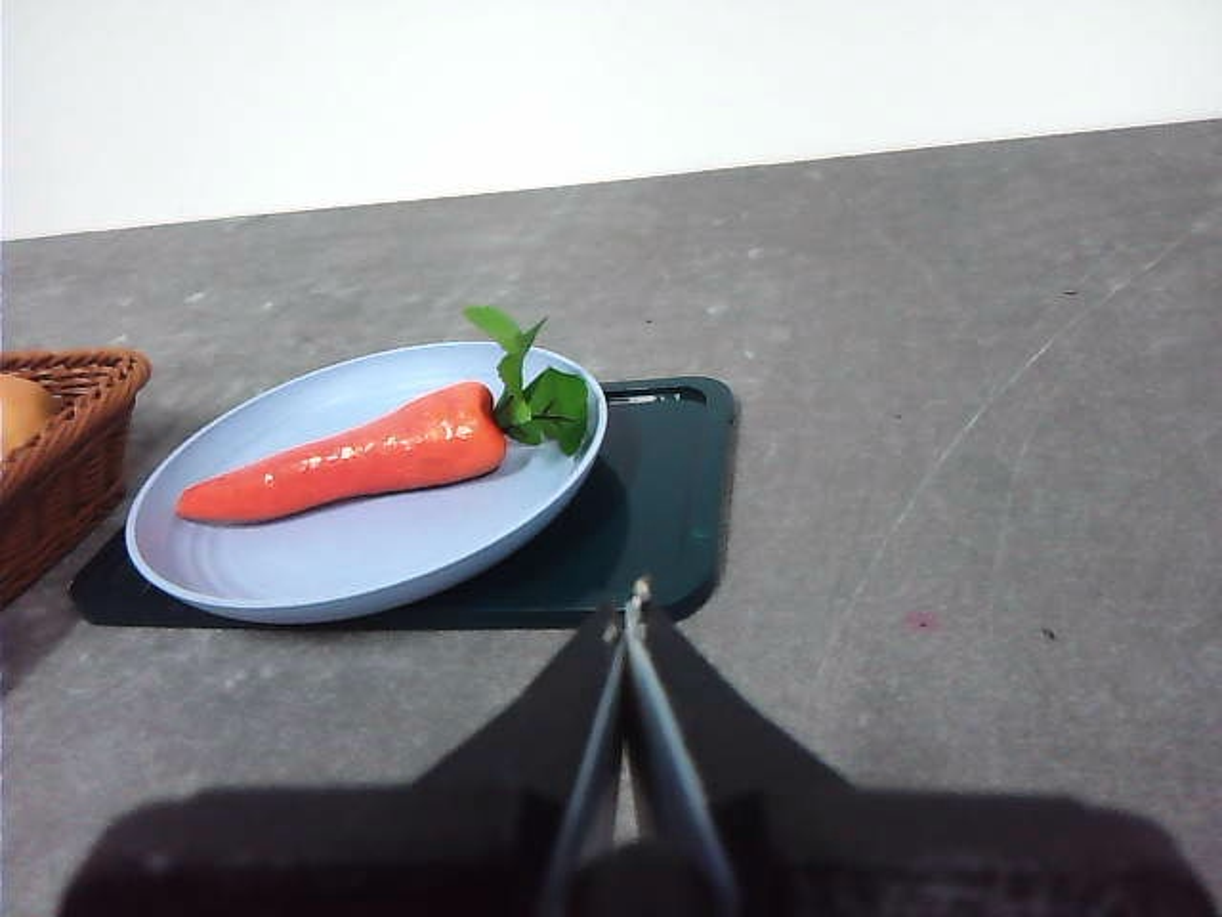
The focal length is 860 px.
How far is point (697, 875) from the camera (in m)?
0.078
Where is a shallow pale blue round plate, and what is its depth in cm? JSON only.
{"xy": [367, 554], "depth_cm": 34.8}
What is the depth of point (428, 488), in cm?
38.1
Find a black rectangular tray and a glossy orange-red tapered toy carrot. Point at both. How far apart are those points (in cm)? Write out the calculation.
Black rectangular tray: at (646, 514), depth ≈ 35.1 cm
Glossy orange-red tapered toy carrot: at (440, 440), depth ≈ 36.2 cm
Offset across the image ≈ 9.2 cm
Depth offset = 36.2 − 35.1 = 1.1 cm
Distance = √(offset across the image² + depth offset²) = √(9.2² + 1.1²) = 9.3 cm
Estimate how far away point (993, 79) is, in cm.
67.6
